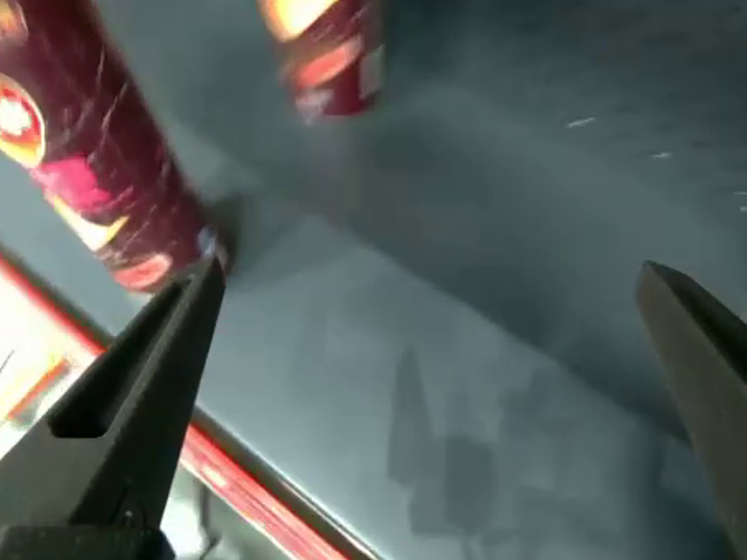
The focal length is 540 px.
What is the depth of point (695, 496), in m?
0.279
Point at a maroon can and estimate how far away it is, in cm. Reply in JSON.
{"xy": [14, 61], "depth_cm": 16.2}
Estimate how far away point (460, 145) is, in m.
0.379
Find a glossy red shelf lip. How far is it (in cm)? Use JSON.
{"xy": [230, 481], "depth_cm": 29.3}
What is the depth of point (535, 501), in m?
0.278
